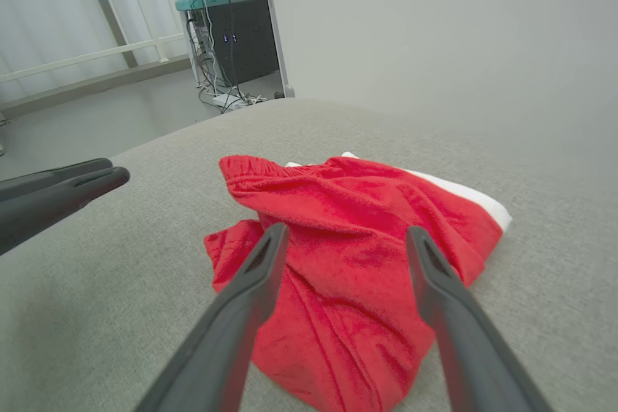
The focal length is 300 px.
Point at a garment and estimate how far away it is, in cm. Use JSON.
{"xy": [352, 258], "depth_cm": 14.9}
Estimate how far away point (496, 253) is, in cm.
19.7
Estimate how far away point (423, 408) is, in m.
0.132
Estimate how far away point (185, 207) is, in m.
0.267
